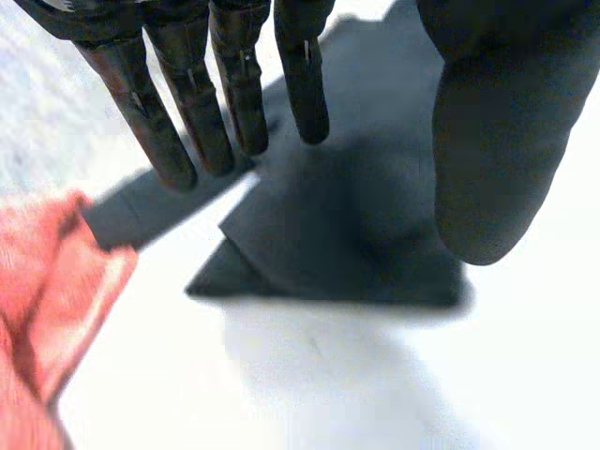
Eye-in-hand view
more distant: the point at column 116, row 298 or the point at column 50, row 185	The point at column 50, row 185.
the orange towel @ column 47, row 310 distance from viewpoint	0.220 m.
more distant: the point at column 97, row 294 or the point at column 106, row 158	The point at column 106, row 158.
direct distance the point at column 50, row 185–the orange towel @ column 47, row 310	0.375 m.
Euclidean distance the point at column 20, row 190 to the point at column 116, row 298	0.386 m.
